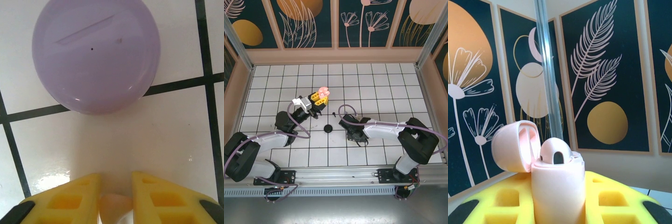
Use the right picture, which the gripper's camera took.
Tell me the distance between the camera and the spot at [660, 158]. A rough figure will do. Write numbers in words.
sixty-seven centimetres
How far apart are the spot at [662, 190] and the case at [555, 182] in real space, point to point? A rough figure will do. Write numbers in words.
seventy-seven centimetres
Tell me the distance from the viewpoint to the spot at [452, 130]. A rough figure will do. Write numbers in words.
fifty-three centimetres
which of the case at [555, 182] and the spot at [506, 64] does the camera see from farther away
the spot at [506, 64]
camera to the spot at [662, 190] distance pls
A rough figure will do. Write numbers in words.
sixty-seven centimetres
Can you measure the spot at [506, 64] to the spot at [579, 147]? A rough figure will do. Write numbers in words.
forty-eight centimetres
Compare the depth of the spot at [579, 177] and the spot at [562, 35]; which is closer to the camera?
the spot at [579, 177]
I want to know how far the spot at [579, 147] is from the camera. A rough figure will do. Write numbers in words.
eighty-seven centimetres
